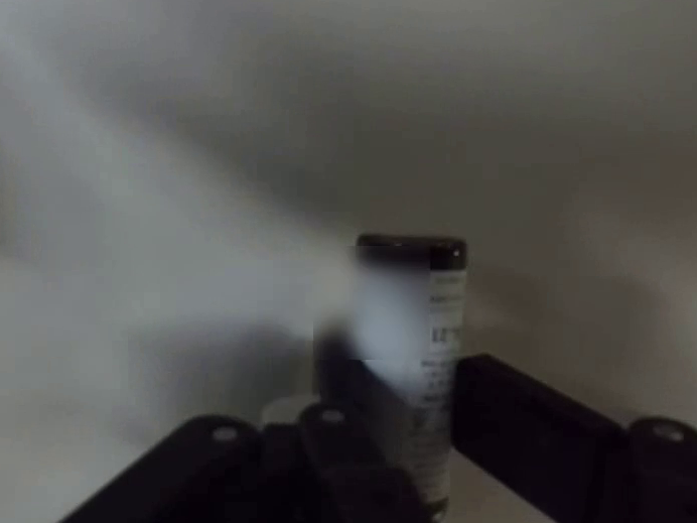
Tell me the distance between the camera and the spot at 147,478.
About 0.103 meters.

Does the spot at 521,245 lie beyond 0.4 meters of the camera?
No.

How far away from the viewer does the slim white cylindrical bottle at 439,341 sit?
About 0.161 meters.

How far does the camera sit from the spot at 332,17?
About 0.169 meters.

